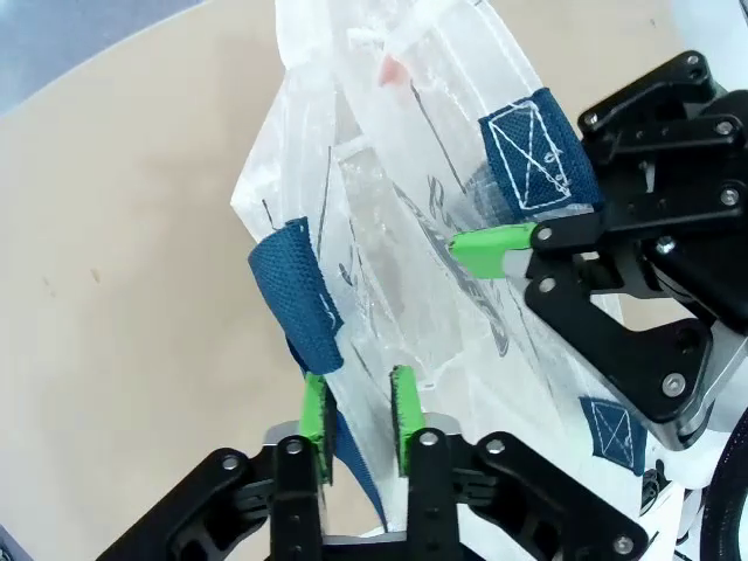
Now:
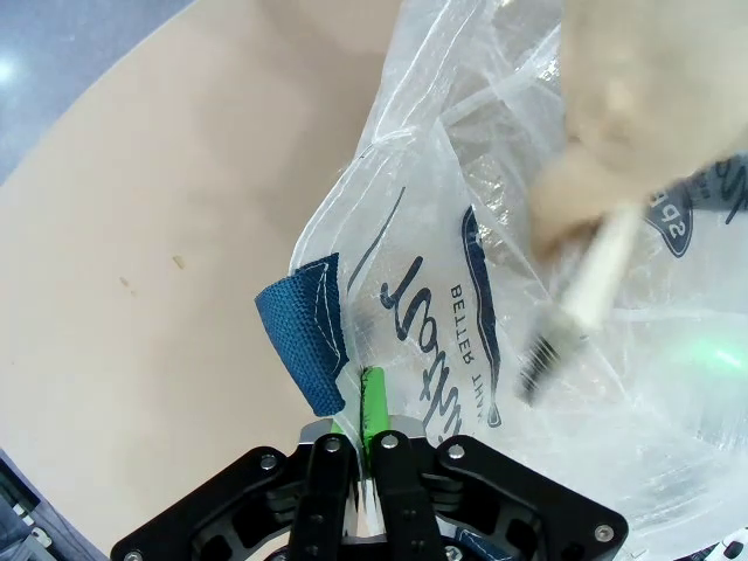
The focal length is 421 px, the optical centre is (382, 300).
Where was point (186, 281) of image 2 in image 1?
[99, 294]
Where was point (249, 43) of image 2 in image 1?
[197, 77]
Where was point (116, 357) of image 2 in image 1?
[29, 349]
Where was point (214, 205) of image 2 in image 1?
[135, 229]
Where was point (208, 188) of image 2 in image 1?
[132, 212]
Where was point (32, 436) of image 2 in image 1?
out of view
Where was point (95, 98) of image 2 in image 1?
[49, 99]
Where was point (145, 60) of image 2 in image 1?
[101, 71]
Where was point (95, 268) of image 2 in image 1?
[22, 263]
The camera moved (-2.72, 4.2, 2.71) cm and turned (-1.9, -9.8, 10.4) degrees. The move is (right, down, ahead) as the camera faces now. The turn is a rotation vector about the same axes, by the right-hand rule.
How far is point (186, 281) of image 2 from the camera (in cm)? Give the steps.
Same point in image 1: (99, 294)
Lens distortion: too large to triangulate
Estimated depth ~ 34.4 cm
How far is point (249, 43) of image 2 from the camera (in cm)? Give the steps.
Same point in image 1: (197, 77)
Lens distortion: too large to triangulate
Estimated depth ~ 30.6 cm
